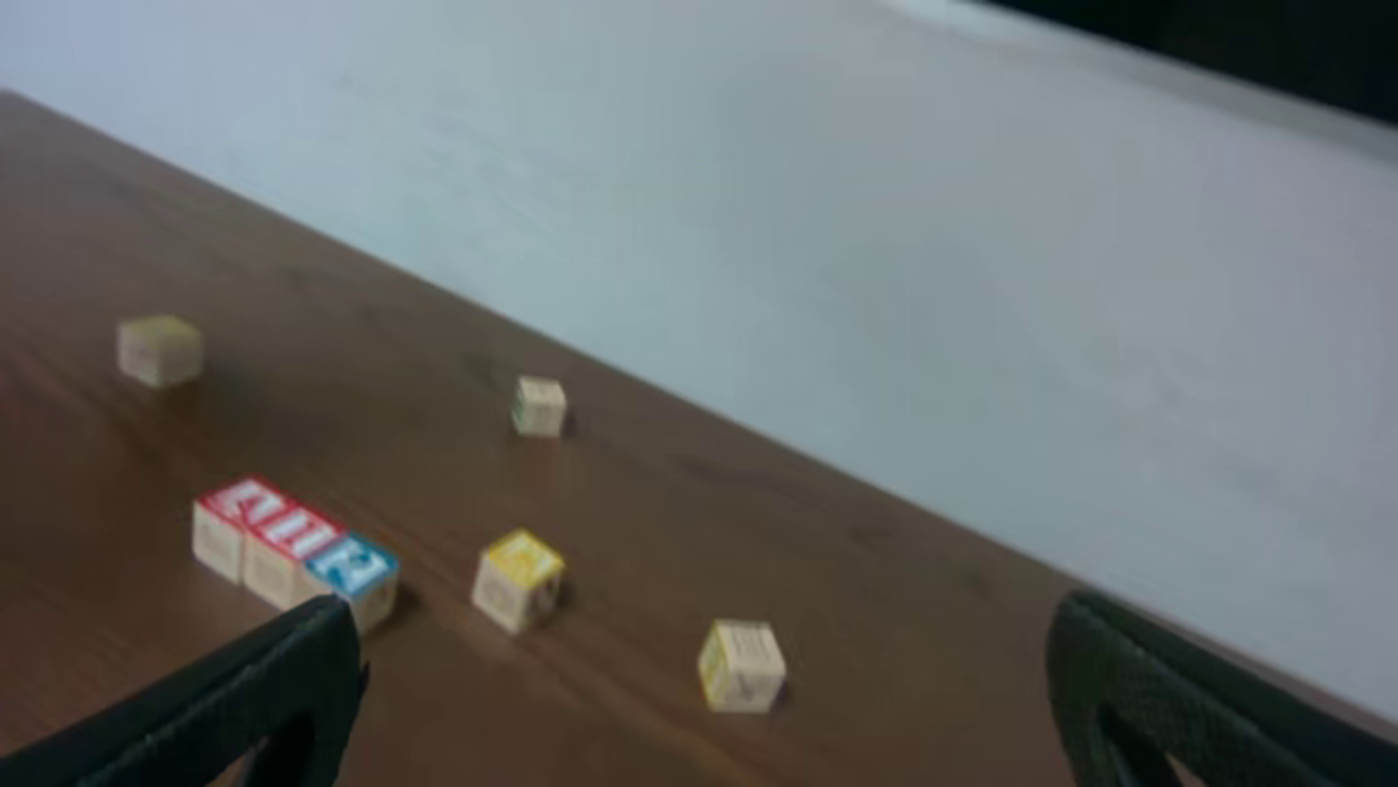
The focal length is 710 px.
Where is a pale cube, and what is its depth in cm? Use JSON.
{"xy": [158, 339], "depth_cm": 41.2}
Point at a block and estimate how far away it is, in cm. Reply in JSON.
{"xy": [739, 656], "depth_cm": 33.8}
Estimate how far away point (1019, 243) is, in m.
0.539
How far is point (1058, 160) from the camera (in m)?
0.516
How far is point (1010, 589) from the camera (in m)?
0.539
